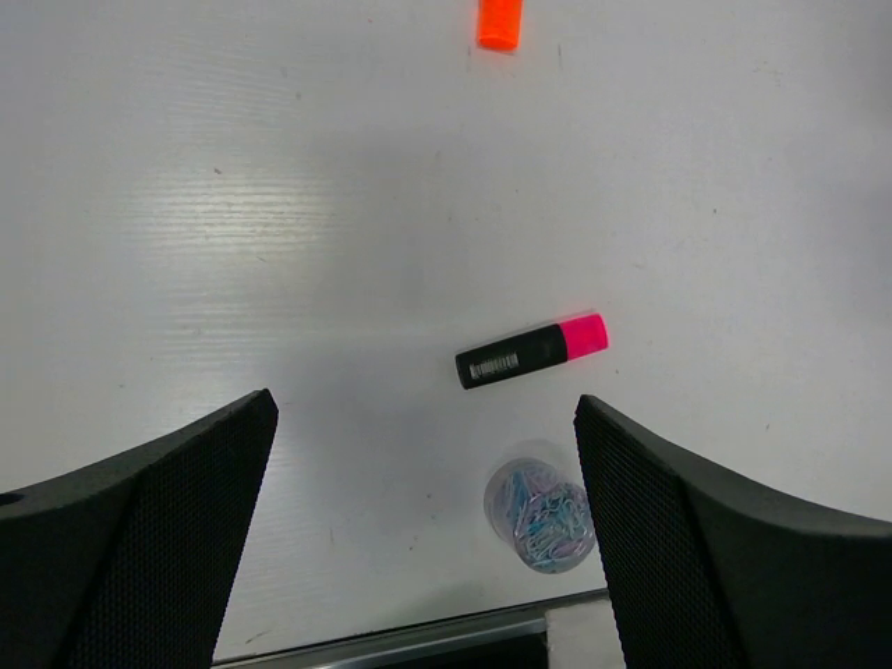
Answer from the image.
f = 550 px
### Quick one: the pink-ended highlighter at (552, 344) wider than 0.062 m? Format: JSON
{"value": false}

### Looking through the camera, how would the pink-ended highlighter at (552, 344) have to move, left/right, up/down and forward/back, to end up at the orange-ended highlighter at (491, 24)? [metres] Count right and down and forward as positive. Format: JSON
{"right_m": -0.043, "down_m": -0.199, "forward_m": -0.026}

